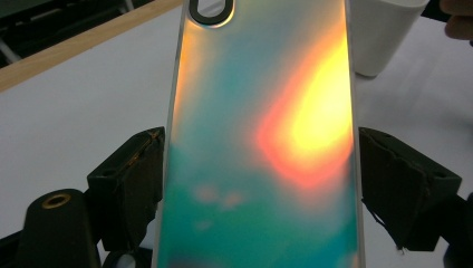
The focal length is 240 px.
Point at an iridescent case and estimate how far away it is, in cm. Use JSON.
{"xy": [260, 207], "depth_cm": 9.0}
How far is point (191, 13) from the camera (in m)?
0.103
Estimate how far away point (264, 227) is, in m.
0.089
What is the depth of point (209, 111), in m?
0.097
